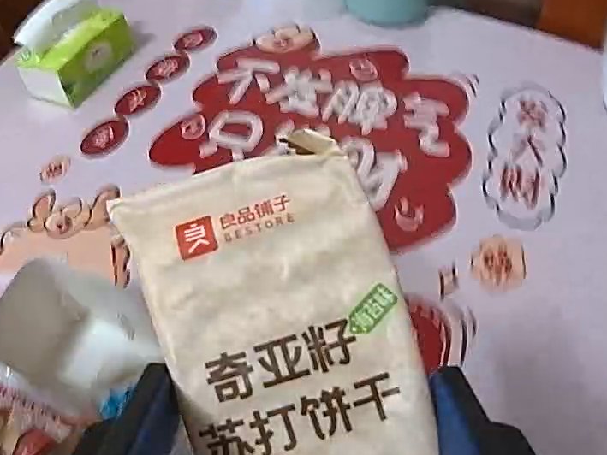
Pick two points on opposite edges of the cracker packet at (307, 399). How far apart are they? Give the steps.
Actual size ≈ 5.3 cm
Edges: (189, 439), (421, 361)
Size in pixels = sqrt((421 - 189)^2 + (439 - 361)^2) = 245 px
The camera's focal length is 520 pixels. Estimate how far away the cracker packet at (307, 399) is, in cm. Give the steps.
Distance = focal length * actual size / size in pixels = 520 * 5.3 / 245 = 11.2 cm
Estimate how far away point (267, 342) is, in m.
0.11
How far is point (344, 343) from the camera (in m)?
0.11
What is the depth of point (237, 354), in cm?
10.8
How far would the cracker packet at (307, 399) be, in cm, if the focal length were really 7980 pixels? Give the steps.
Distance = focal length * actual size / size in pixels = 7980 * 5.3 / 245 = 172.6 cm
